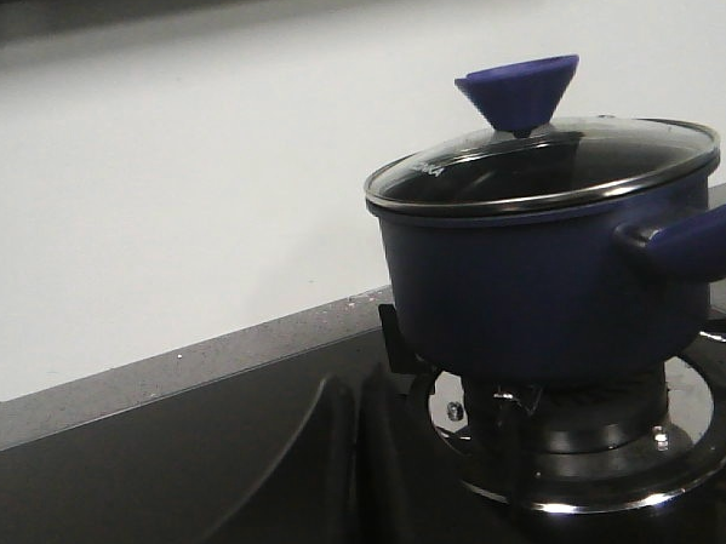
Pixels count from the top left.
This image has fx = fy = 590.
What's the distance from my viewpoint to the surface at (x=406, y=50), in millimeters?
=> 532 millimeters.
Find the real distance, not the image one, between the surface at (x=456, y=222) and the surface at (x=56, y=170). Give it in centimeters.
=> 36.7 centimeters.
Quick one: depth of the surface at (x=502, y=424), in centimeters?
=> 28.8 centimeters.
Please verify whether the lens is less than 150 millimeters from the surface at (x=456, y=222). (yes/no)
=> No.
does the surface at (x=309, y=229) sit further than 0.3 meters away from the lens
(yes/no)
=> Yes.
